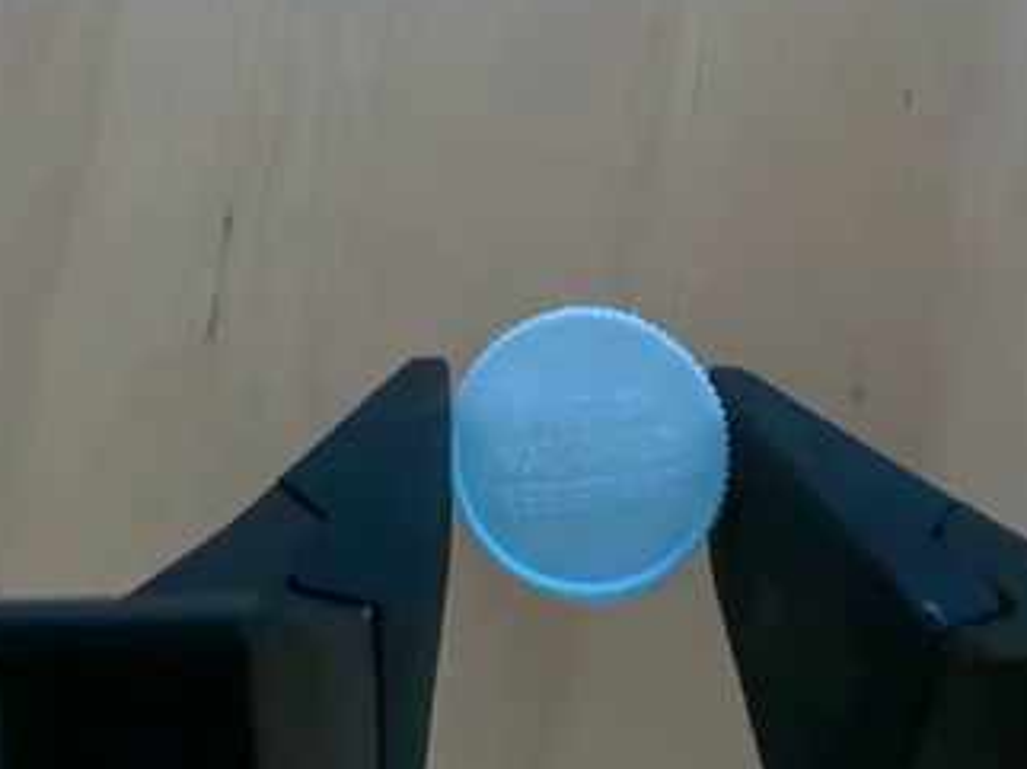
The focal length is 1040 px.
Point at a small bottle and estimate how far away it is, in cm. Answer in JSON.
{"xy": [585, 451], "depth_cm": 9.5}
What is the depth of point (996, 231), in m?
0.160
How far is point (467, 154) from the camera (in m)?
0.169
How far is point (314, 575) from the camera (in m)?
0.064
